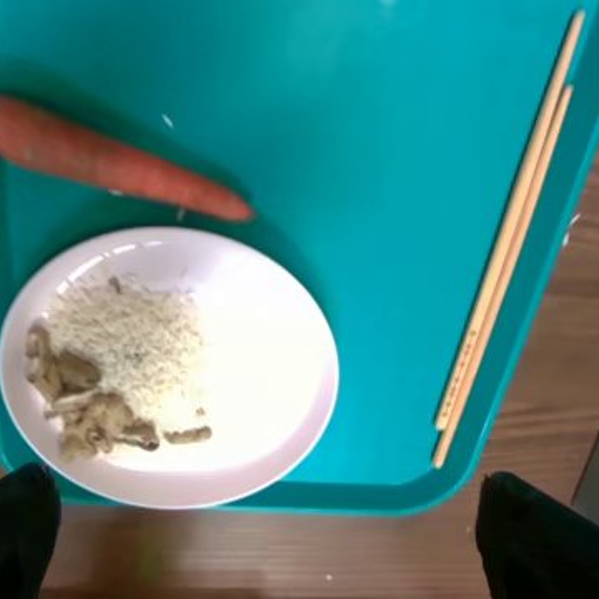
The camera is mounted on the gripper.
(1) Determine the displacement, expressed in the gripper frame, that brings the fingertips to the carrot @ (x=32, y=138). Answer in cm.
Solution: 10.3 to the left, 3.3 up, 16.9 forward
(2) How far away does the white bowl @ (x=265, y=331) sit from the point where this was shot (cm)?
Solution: 30.6
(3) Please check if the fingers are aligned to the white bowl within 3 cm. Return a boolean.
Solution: False
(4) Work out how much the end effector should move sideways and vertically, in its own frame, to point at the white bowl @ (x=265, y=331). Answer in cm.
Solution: 0.2 to the left, 7.8 down
